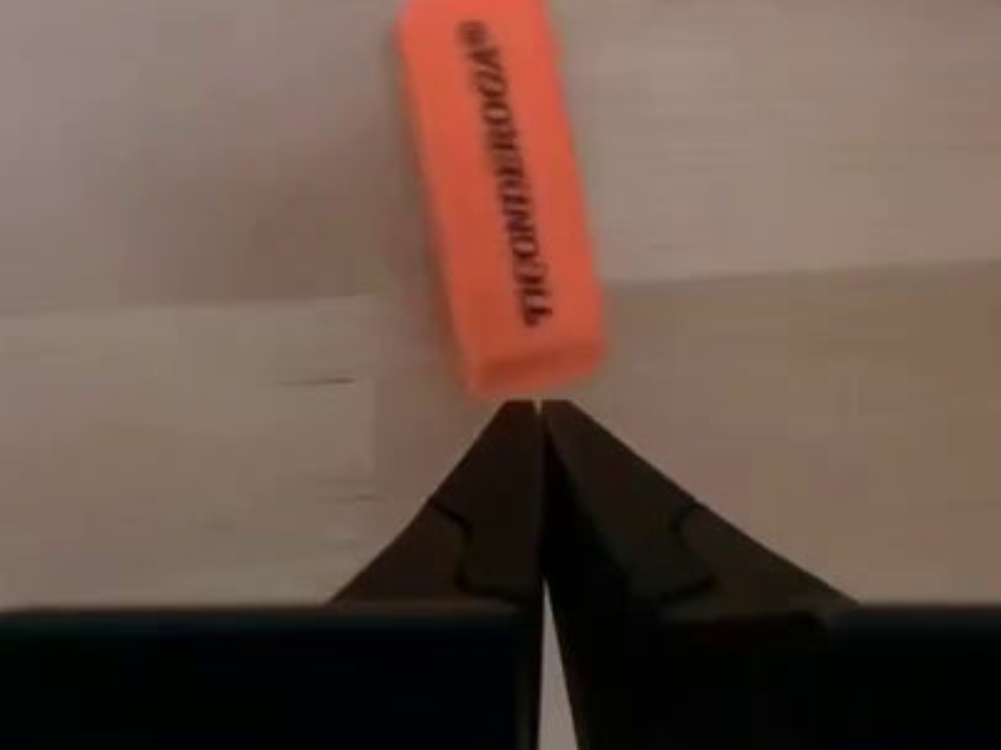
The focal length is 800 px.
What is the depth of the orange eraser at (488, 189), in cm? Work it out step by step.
True size ~ 2.2 cm
Opposite edges: (428, 201), (581, 173)
Size in pixels = sqrt((581 - 428)**2 + (201 - 173)**2) = 156 px
Depth = focal length * true size / size in pixels = 800 * 2.2 / 156 = 11.3 cm
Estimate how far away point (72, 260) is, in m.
0.108
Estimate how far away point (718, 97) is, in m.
0.128
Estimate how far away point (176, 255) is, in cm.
11.1
